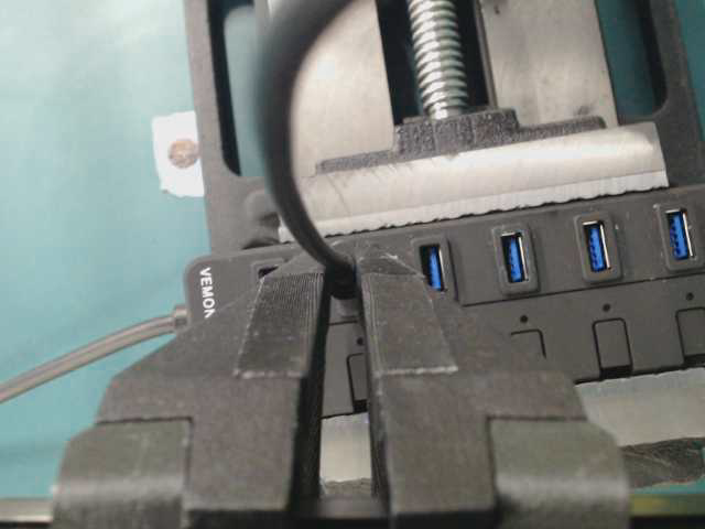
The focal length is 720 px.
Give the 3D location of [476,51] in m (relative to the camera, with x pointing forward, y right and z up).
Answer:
(0.228, 0.041, 0.071)

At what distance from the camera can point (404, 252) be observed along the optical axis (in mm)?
183

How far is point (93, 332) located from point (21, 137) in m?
0.076

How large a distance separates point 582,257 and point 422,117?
0.063 m

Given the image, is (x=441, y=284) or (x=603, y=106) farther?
(x=603, y=106)

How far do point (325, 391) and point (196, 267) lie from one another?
46mm

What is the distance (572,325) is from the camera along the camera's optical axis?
17.8 cm

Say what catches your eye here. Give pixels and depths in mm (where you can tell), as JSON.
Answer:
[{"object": "USB", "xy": [343, 284]}, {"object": "fixed hub", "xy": [617, 289], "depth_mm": 178}]

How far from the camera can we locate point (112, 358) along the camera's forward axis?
9.61 inches

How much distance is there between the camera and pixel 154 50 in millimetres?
255

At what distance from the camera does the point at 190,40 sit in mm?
247

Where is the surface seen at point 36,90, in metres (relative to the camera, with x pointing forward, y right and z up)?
(0.258, -0.112, 0.066)

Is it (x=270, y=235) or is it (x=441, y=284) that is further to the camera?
(x=270, y=235)

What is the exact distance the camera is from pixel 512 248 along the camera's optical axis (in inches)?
7.17

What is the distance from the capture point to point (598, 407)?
0.578 ft

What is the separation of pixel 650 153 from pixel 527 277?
45mm

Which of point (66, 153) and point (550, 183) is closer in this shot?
point (550, 183)

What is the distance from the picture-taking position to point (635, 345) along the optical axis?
17.7 cm
